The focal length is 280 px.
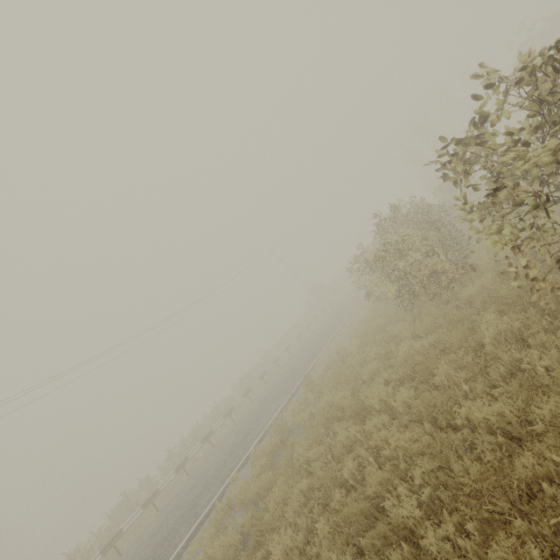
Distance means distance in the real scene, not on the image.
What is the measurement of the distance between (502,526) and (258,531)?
465 centimetres

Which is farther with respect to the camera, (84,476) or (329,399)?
(84,476)

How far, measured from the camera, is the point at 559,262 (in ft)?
14.3

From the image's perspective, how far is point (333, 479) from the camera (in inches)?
212

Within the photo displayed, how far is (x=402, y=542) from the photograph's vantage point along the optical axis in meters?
3.29

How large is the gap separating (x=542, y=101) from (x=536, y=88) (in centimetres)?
26

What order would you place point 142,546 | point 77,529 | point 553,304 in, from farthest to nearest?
point 77,529 → point 142,546 → point 553,304

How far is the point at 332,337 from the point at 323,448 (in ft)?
36.2

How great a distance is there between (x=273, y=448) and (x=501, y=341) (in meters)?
7.37

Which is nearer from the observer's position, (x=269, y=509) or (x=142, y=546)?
(x=269, y=509)

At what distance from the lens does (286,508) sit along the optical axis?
5.77 metres

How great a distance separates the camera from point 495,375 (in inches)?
175

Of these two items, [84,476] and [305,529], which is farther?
[84,476]

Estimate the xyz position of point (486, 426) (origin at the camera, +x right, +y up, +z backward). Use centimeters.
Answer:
(283, -202, -385)

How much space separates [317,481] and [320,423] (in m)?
1.93

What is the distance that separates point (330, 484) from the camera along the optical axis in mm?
5410

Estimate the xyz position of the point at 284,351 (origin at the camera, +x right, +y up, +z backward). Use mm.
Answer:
(425, -6304, -24750)

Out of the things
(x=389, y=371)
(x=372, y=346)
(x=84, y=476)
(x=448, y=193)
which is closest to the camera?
(x=389, y=371)

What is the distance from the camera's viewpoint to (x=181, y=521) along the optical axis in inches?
386
